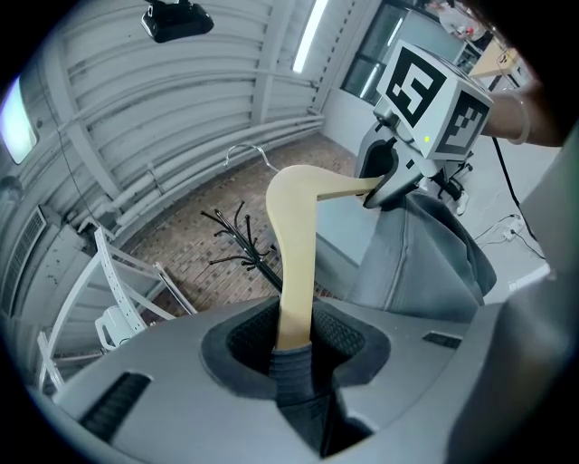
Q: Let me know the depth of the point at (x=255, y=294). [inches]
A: 40.3
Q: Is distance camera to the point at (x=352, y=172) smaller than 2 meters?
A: No.
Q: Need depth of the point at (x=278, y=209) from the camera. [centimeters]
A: 11.0
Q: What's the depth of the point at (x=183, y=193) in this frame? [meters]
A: 1.234
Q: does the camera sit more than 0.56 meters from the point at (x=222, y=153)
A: Yes.
